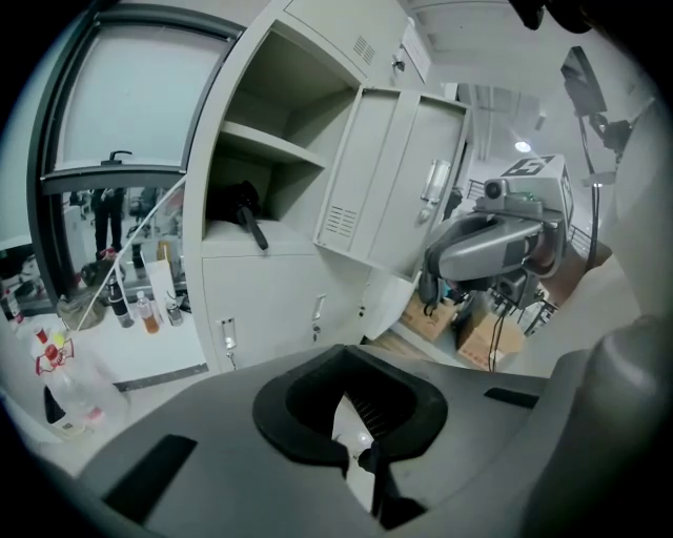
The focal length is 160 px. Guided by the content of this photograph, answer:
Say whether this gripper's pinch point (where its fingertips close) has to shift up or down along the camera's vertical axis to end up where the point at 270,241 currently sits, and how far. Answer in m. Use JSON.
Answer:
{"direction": "up", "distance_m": 0.110}

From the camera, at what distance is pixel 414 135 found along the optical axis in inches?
10.23

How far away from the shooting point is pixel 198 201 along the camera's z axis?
0.182m

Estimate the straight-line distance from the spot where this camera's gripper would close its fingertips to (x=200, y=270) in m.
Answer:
0.281

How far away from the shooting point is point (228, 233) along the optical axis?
0.285 m

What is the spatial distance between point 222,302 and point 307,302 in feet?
0.805

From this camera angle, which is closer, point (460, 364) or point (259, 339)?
point (259, 339)

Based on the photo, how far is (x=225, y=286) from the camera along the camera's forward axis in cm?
27.4

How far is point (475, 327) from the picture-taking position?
101.4 cm

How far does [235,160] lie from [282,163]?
0.604 ft

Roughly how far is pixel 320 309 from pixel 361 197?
386 millimetres

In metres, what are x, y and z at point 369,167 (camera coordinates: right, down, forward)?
(0.068, -0.224, 0.315)

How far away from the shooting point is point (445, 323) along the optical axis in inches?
45.02

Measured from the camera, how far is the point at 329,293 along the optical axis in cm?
54.1

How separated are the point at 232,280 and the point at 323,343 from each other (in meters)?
0.541

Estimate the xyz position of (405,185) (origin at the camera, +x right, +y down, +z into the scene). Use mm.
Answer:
(139, -174, 297)

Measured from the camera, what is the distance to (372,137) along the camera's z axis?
29.3 centimetres

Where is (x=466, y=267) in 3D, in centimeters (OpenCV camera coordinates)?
(8.9, -0.1, 9.4)

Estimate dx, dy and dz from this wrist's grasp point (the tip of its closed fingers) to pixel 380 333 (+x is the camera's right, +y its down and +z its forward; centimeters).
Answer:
(30.0, 43.6, 100.4)

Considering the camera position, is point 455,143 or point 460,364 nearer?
point 455,143

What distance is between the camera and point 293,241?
0.358m

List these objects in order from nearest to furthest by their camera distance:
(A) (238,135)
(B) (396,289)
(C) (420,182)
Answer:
1. (A) (238,135)
2. (C) (420,182)
3. (B) (396,289)

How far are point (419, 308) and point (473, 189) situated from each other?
16.273 feet

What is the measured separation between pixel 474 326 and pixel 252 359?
1559mm

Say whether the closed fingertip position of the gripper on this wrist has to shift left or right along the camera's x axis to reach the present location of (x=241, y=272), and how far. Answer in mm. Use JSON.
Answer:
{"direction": "left", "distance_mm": 203}

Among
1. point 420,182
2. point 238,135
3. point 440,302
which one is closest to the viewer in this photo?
point 238,135
